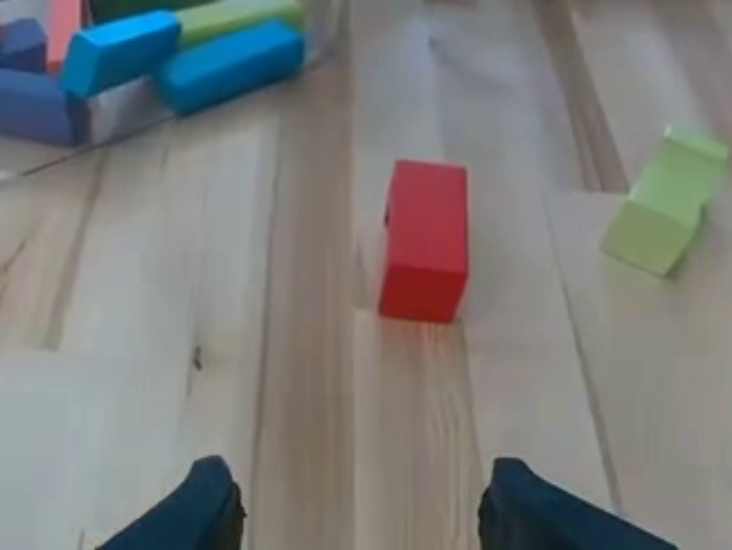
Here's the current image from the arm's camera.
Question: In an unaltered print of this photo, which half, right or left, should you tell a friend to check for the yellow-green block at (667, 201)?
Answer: Right

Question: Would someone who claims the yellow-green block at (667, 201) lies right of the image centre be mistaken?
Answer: No

